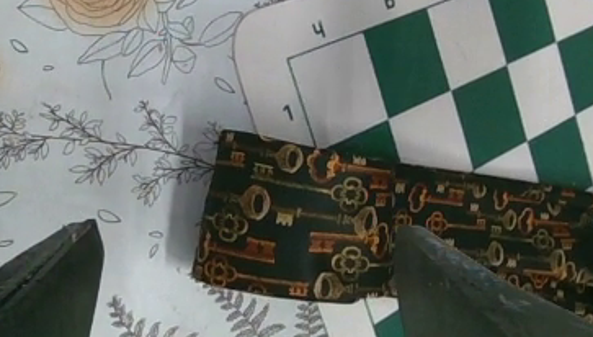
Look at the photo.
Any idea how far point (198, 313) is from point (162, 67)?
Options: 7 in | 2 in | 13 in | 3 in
3 in
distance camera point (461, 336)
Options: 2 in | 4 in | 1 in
4 in
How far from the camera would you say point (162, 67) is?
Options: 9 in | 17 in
9 in
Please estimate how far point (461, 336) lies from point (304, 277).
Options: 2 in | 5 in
5 in
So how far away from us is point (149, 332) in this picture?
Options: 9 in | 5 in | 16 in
9 in
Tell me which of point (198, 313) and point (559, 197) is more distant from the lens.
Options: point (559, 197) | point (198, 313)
point (559, 197)
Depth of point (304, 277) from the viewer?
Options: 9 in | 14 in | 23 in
9 in
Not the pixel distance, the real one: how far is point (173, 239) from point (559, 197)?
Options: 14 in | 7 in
7 in
